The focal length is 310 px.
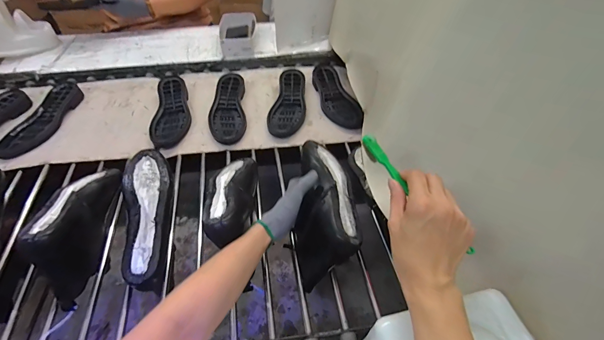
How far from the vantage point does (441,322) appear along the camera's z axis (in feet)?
0.865

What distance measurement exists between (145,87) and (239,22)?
1.275ft

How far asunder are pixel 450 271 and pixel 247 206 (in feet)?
1.202

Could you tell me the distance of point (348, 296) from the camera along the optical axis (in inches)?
26.14

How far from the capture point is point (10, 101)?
2.697 feet

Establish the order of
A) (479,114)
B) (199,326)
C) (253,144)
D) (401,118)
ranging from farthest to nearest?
(253,144)
(401,118)
(479,114)
(199,326)

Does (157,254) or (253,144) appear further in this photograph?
(253,144)

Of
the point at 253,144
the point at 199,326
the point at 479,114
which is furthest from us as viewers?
the point at 253,144

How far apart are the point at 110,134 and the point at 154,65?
0.300 metres

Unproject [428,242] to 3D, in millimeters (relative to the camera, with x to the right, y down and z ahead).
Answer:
(120, 69, 289)

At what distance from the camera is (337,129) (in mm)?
782

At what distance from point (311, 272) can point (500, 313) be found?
0.975 feet

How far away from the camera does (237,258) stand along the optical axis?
1.358ft

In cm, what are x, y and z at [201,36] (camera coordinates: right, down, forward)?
(-34.5, -45.5, 105.0)

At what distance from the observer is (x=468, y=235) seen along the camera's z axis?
0.970ft

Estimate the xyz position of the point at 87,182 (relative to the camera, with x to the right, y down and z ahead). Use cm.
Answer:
(-42.3, 2.4, 60.7)

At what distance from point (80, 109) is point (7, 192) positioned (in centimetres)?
27.1

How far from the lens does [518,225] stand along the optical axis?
1.148ft

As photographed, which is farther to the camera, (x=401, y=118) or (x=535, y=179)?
(x=401, y=118)

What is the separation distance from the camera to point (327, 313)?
0.640m

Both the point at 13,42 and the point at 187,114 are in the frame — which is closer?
the point at 187,114

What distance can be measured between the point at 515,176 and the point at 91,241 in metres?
0.689

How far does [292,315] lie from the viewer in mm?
642
